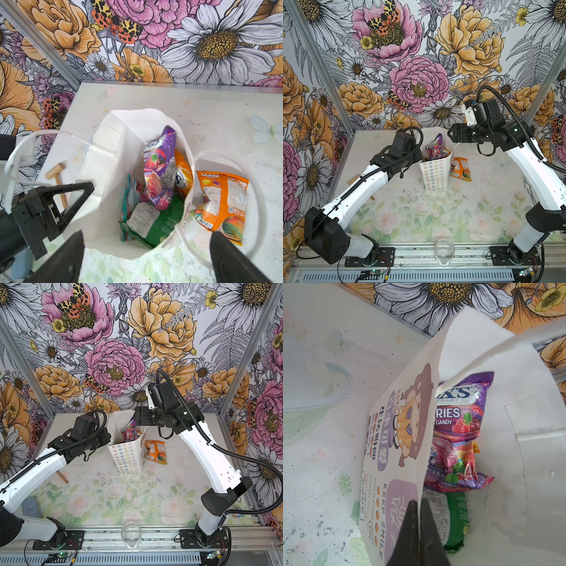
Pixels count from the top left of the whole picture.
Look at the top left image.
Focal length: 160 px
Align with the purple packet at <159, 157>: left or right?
right
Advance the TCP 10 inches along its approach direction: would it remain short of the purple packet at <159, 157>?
No.
